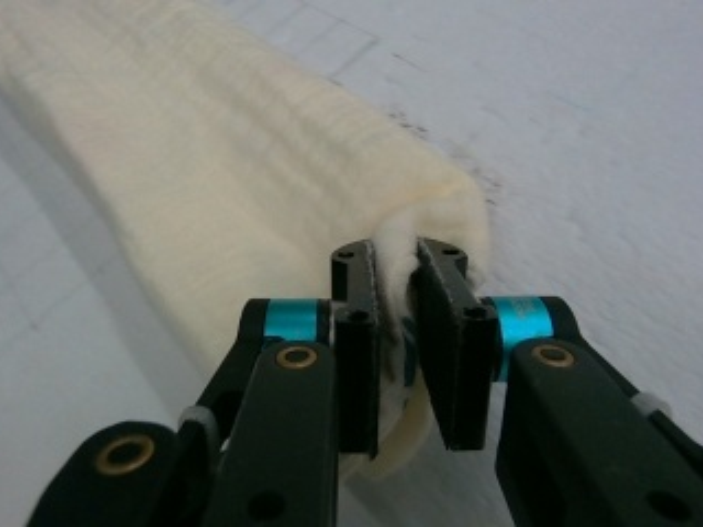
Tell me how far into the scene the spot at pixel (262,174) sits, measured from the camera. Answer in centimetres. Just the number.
13.3
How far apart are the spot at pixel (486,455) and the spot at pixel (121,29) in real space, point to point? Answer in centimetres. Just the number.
20.1
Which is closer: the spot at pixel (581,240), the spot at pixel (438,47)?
spot at pixel (581,240)
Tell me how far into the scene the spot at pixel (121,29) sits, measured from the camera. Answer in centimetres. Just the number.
18.9
